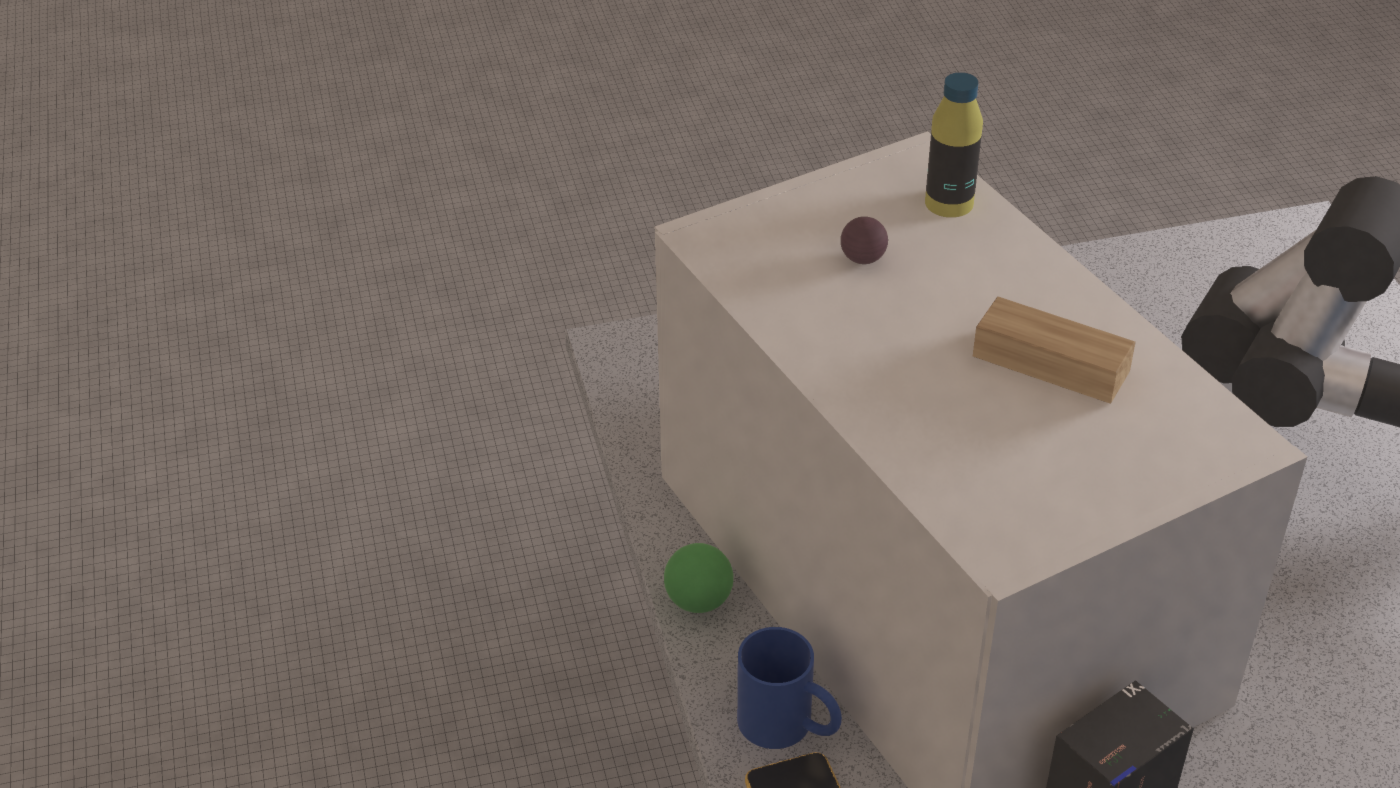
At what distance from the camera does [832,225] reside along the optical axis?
5.722 ft

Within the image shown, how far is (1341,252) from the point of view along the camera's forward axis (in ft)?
5.754

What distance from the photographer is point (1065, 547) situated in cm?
144.2

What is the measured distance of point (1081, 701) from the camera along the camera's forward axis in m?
1.567

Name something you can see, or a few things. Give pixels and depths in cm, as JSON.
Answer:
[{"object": "mug", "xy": [779, 703], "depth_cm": 165.0}]

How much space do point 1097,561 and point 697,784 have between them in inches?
49.70

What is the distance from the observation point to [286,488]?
3.026 metres

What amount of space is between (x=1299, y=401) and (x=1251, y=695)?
0.290 metres

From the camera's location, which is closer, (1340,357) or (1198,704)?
(1198,704)

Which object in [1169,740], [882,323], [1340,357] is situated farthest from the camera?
[1340,357]

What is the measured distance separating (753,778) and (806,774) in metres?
0.047

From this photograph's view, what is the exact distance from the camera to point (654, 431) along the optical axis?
78.82 inches

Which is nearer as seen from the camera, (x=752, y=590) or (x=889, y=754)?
(x=889, y=754)

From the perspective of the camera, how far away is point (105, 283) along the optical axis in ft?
11.211

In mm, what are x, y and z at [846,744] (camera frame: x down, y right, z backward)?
(315, 132, -1697)

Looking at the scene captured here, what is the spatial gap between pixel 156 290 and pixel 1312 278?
2.245m

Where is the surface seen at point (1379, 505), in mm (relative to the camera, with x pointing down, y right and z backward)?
(113, 689, -1914)

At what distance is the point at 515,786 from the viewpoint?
259.6 centimetres
